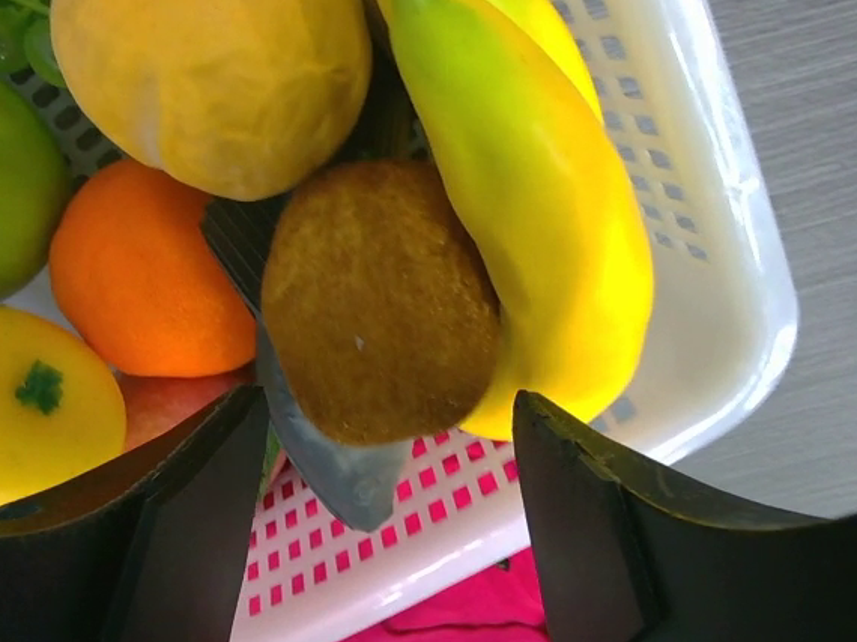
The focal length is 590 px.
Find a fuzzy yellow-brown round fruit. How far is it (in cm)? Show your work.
Position in the image: (221, 72)
Edge pixels: (66, 81), (369, 81)
Size in pixels = 369 - 66 = 303 px
Actual size ≈ 5.6 cm
Depth = focal length × actual size / size in pixels = 590 × 5.6 / 303 = 10.9 cm
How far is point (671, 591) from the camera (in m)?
0.07
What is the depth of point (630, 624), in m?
0.08
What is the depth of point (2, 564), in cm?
4.9
